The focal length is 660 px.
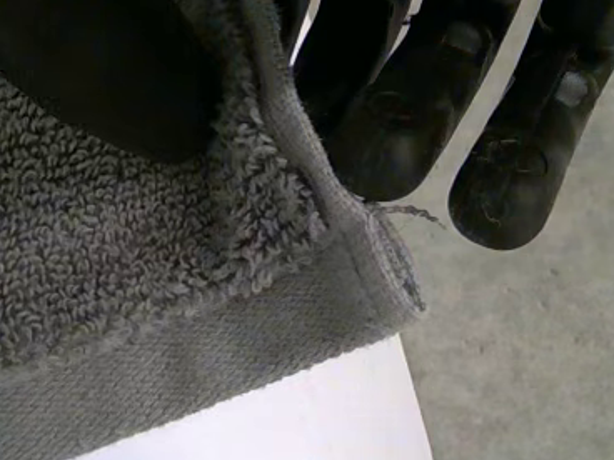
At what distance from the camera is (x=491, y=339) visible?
49.8 centimetres

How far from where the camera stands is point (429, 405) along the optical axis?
1.734 ft

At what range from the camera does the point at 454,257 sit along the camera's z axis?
495 mm

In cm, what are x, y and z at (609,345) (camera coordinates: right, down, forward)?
(21.5, 8.3, 46.8)

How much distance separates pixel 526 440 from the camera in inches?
19.90

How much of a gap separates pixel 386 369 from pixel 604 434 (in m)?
0.169

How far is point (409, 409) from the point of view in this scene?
0.508m

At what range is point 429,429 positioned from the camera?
53.3cm

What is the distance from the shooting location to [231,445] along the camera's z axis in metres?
0.271

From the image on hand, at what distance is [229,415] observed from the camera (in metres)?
0.276

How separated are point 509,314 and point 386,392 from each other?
0.362 feet

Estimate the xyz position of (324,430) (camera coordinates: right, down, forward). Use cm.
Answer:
(1.0, 11.1, 35.9)

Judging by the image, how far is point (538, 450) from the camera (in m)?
0.504

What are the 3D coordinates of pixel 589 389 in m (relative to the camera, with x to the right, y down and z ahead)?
(0.207, 0.117, 0.479)
